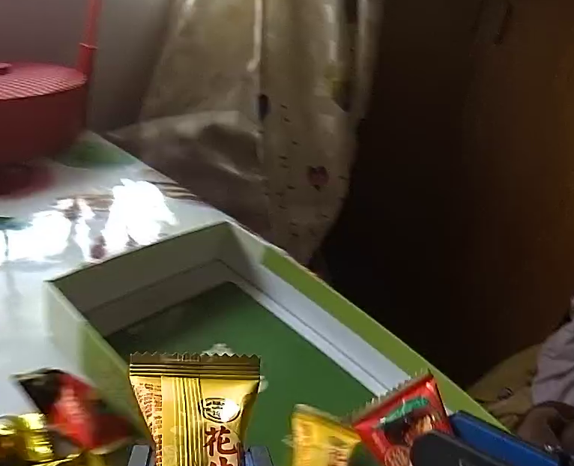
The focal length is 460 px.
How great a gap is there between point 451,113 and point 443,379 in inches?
29.57

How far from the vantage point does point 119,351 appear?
23.7 centimetres

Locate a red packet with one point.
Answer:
[79, 410]

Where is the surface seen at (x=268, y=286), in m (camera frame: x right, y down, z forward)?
(-0.013, 0.037, 0.321)

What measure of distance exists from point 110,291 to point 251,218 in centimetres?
45.4

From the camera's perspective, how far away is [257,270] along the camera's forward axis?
325 millimetres

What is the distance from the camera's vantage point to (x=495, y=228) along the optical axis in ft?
2.928

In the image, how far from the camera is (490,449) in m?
0.148

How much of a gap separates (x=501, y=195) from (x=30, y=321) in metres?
0.877

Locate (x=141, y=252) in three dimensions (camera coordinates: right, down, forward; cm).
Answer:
(-8.8, 1.1, 27.2)

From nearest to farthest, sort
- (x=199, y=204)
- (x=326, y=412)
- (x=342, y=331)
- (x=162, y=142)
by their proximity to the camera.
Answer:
(x=326, y=412)
(x=342, y=331)
(x=199, y=204)
(x=162, y=142)

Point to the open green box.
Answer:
[79, 313]

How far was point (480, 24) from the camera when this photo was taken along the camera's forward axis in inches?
31.75

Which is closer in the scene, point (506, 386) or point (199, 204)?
point (199, 204)

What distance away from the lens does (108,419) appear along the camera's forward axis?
184 mm

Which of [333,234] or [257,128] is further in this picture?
[333,234]

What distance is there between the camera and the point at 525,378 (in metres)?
0.834

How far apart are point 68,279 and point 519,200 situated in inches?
34.14

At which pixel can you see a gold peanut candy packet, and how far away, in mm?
[195,440], 103 mm

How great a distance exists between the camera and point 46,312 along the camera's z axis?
0.807ft
